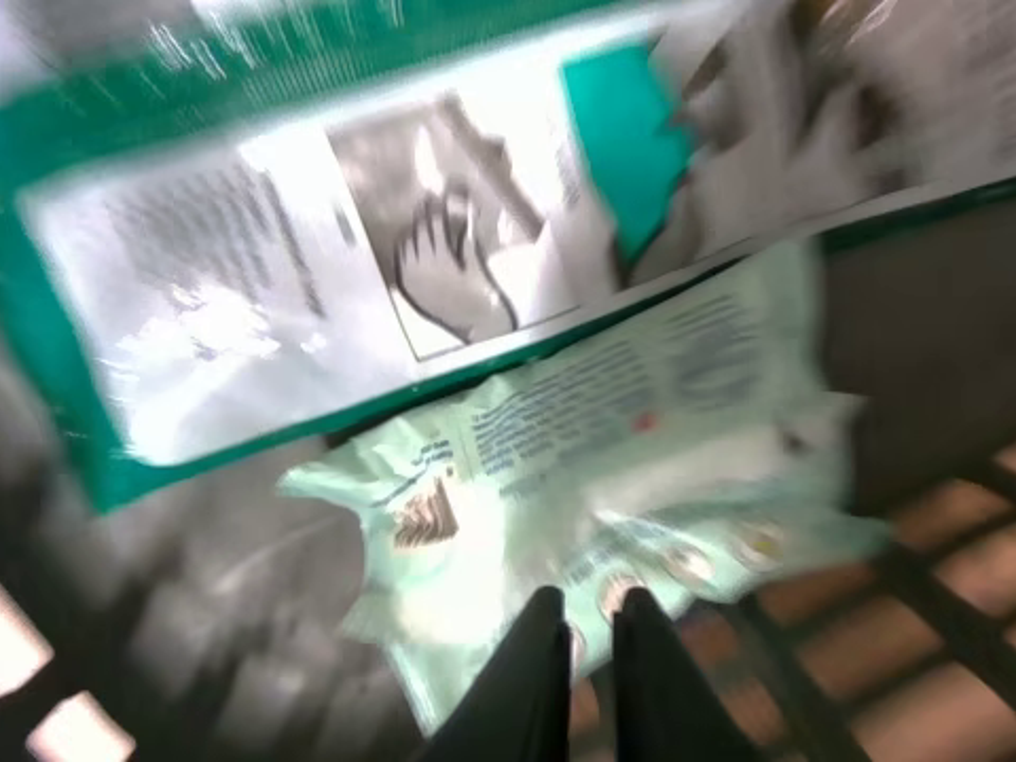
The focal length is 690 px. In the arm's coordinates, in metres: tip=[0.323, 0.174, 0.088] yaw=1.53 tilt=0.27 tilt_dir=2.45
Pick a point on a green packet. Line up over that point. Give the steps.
Green packet: at (633, 464)
Going straight down, the gripper lands at: (534, 463)
Offset right in the picture ≈ 0.023 m
Offset up in the picture ≈ -0.002 m
Picture right, in the arm's axes = (cos(yaw), sin(yaw)) = (cos(1.53), sin(1.53)) = (0.041, 0.999)
Picture up, in the arm's axes = (-sin(yaw), cos(yaw)) = (-0.999, 0.041)
Move = offset right · picture right + offset up · picture up = 0.023 · (0.041, 0.999) + (-0.002) · (-0.999, 0.041) = (0.003, 0.023) m
Goal = tip + move = (0.323, 0.174) + (0.003, 0.023) = (0.326, 0.197) m
Distance to move = √(0.003² + 0.023²) = 0.023 m
Lined up already (within 0.02 m)? 0.023 ≥ 0.02, so no
